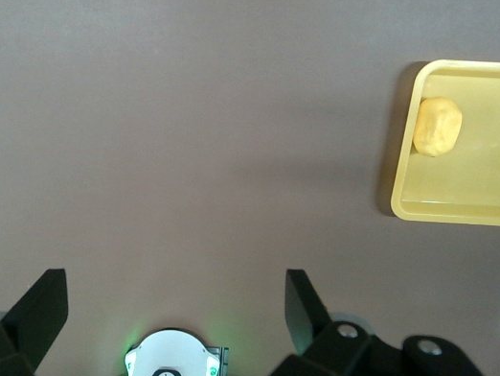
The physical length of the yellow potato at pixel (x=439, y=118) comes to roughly 3 inches.
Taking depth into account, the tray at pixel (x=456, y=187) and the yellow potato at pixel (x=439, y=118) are 6 inches apart.
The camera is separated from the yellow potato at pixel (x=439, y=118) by 22 inches.
